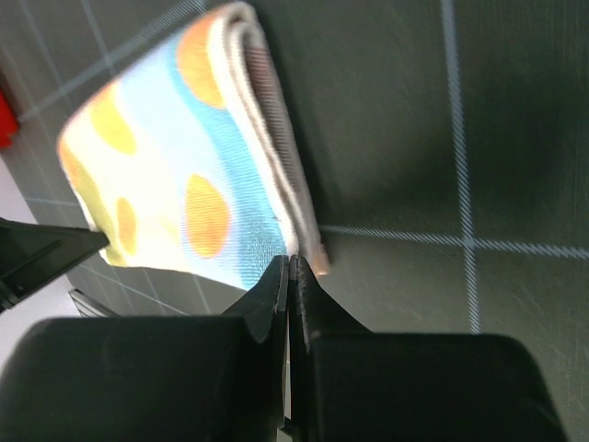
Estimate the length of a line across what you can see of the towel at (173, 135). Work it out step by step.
Real size ≈ 12.4 cm
Endpoints: (150, 52), (213, 279)
Size in pixels = √((213 − 150)² + (279 − 52)²) = 236 px
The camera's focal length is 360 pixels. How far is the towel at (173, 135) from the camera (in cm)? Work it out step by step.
Distance = focal length × real size ÷ size in pixels = 360 × 12.4 ÷ 236 = 18.9 cm
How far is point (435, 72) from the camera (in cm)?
10.8
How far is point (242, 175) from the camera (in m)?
0.16
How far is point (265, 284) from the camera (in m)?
0.11
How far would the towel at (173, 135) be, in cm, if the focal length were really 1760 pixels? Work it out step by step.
Distance = focal length × real size ÷ size in pixels = 1760 × 12.4 ÷ 236 = 92.5 cm
